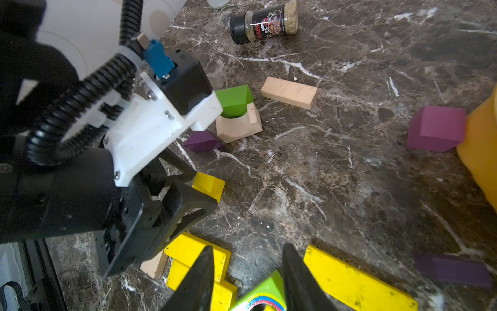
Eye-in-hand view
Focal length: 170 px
In the camera image, the yellow bar at pixel (357, 280) is absent from which side of the green arch at pixel (258, 296): right or left?
A) right B) left
B
Knock the green arch at pixel (258, 296) into the yellow bar at pixel (357, 280): which way does the yellow bar at pixel (357, 280) go on camera, right or left?
A) right B) left
A
